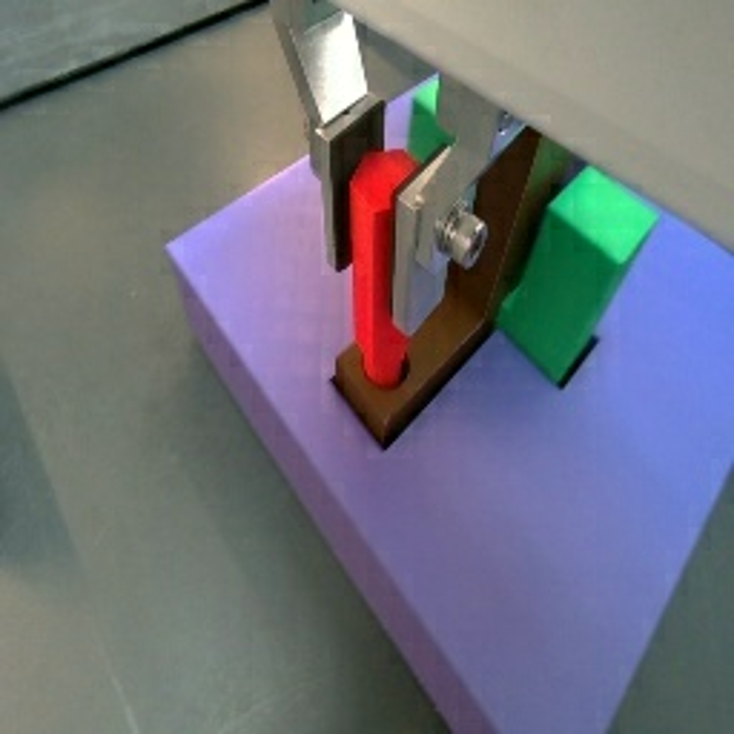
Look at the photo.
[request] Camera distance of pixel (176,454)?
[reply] Approximately 22.9 cm
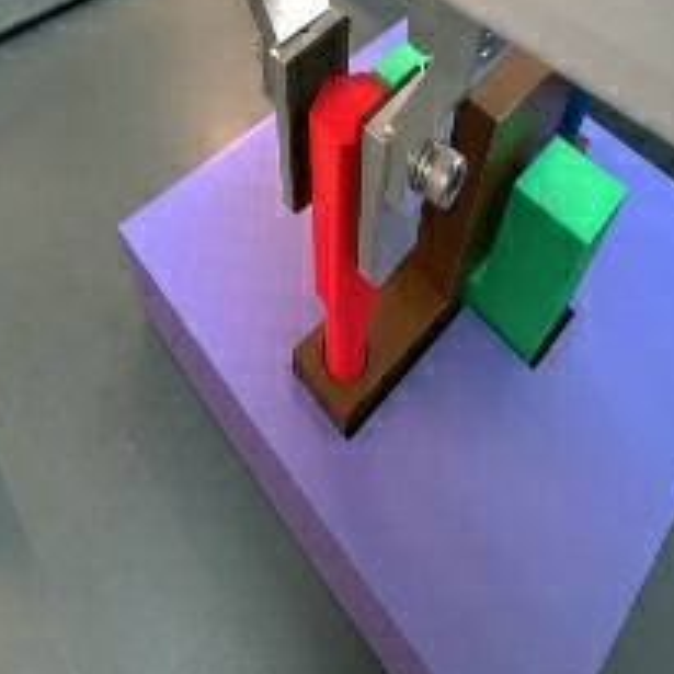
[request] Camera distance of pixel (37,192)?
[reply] Approximately 31.4 cm
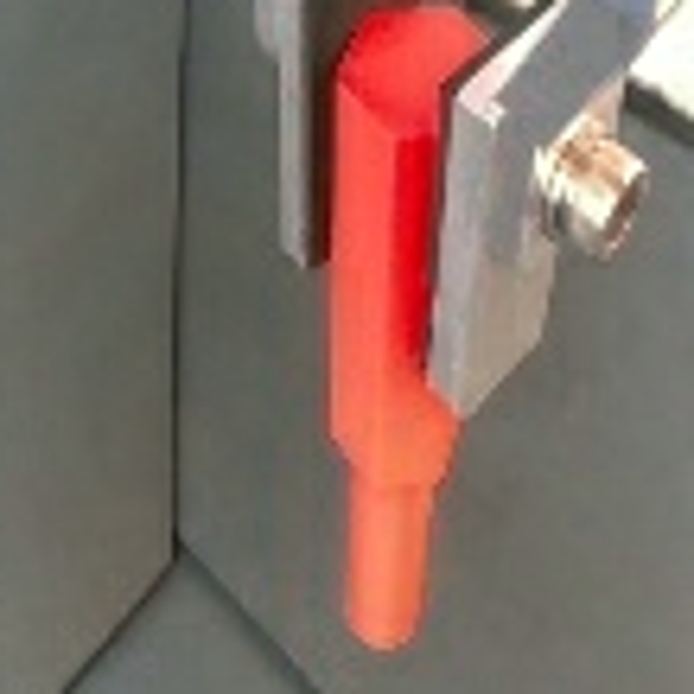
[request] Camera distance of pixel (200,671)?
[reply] Approximately 40.1 cm
